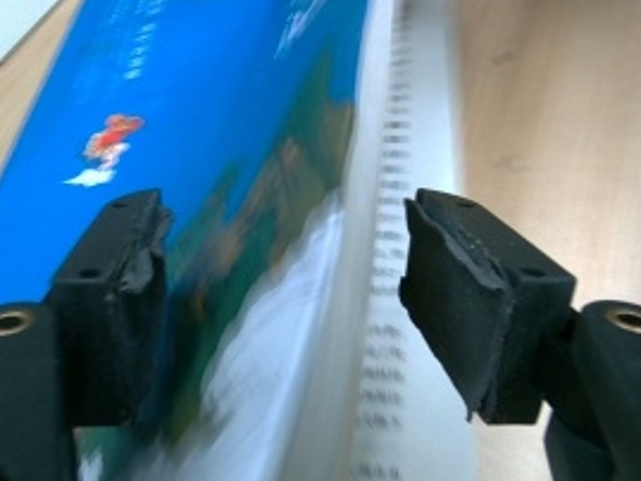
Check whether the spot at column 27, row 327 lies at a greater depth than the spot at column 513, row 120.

No.

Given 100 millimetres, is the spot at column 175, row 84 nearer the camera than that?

No.

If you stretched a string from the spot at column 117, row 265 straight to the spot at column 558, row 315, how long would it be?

Straight line: 66 millimetres.

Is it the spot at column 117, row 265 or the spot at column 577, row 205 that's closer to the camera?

Looks like the spot at column 117, row 265.

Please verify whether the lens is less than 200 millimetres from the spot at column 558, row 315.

Yes.

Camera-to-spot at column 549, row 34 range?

Maybe 248 millimetres.

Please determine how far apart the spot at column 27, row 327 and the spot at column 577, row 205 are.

Roughly 191 millimetres in a straight line.

